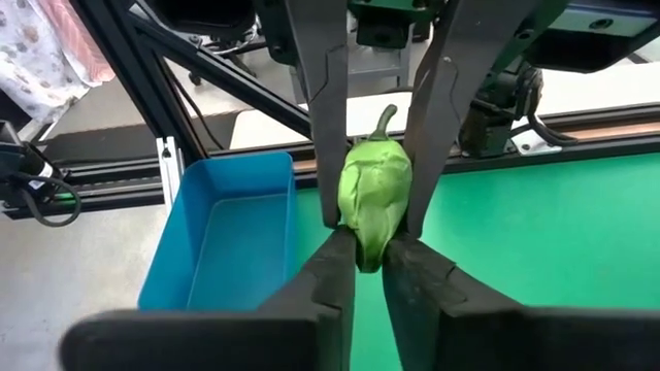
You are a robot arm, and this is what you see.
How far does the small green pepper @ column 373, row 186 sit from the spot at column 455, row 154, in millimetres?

About 357 millimetres

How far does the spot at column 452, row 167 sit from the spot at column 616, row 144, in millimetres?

About 198 millimetres

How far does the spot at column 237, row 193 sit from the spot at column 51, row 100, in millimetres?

About 2304 millimetres

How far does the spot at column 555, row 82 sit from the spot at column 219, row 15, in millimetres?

About 561 millimetres

